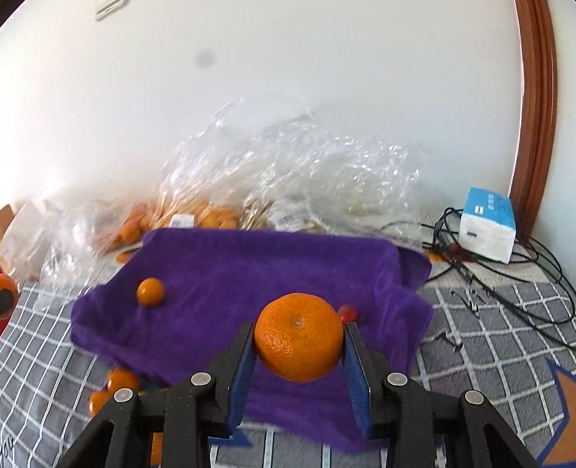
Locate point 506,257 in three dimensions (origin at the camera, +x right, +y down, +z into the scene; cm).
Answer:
(30.8, 2.4, 27.9)

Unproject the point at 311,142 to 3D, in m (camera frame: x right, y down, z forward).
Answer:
(0.035, -0.141, 0.389)

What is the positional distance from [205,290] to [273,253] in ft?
0.314

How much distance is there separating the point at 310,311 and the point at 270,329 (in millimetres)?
18

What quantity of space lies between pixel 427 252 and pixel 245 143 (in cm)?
31.8

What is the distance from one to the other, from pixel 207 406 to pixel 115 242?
44.4 centimetres

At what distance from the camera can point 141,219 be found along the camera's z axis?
0.442 m

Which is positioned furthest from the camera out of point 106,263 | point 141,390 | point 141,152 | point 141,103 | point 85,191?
point 85,191

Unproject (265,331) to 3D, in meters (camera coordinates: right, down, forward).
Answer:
(-0.009, 0.039, 0.101)

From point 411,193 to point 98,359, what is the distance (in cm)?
47.2

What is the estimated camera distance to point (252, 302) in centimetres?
27.4

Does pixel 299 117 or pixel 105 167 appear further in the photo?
pixel 105 167

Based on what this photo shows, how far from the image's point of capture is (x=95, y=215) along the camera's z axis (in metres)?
0.384

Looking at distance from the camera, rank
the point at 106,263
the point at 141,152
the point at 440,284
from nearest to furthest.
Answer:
the point at 440,284, the point at 106,263, the point at 141,152

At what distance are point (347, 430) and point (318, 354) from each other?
3.69 inches

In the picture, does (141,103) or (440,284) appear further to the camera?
(141,103)

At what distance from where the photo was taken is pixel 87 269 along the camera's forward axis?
1.074 feet

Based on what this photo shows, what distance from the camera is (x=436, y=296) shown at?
0.250m

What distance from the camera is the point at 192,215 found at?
39.6 cm

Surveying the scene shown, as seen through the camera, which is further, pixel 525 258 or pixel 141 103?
pixel 141 103

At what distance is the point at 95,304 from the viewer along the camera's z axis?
0.237 m

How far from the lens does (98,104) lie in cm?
40.8

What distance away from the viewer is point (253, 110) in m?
0.405
